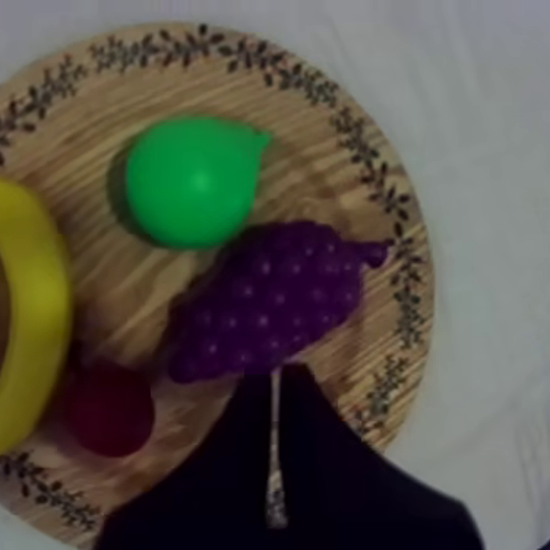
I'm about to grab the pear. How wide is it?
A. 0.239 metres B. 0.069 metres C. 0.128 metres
B
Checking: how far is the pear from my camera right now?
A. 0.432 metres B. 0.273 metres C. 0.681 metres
B
